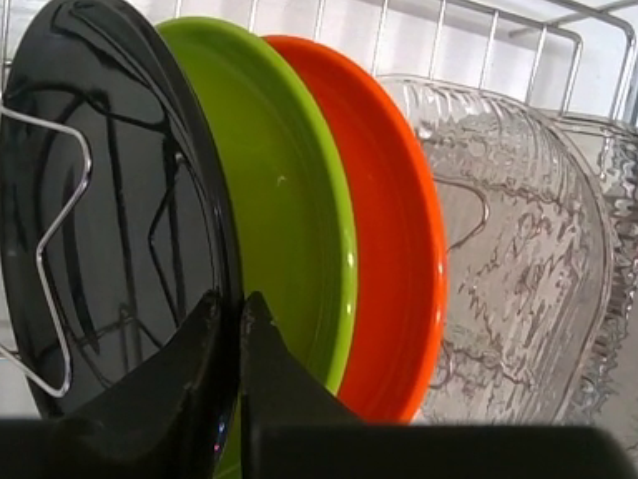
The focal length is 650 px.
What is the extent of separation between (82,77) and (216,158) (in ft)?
0.201

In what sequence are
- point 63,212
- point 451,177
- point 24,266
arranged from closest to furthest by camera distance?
point 63,212 < point 24,266 < point 451,177

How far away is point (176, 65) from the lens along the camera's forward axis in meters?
0.143

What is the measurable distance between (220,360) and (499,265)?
15.7 cm

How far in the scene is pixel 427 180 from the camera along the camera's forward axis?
0.172m

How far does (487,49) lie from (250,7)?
0.421ft

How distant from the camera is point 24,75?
192mm

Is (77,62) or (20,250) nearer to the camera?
(77,62)

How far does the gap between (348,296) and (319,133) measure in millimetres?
40

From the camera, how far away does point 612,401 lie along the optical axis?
0.262 metres

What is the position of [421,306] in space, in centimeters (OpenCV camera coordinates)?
(2.6, 1.7, 17.1)

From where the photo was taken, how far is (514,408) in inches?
8.79

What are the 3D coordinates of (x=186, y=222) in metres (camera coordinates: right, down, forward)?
(-0.033, -0.004, 0.158)

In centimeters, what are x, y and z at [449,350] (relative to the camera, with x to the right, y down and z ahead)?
(5.0, 4.2, 25.6)

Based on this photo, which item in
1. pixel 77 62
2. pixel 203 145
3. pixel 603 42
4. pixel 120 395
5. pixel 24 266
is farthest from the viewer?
pixel 603 42

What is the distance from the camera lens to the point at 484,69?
1.105ft

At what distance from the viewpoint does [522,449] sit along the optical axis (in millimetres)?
34

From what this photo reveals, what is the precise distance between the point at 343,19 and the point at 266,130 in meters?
0.139

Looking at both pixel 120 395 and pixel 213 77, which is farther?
pixel 213 77

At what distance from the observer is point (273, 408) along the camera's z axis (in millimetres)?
83

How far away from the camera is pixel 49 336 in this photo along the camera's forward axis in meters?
0.210

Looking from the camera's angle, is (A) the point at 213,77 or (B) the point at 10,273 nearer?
(A) the point at 213,77

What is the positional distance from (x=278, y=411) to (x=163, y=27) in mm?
146
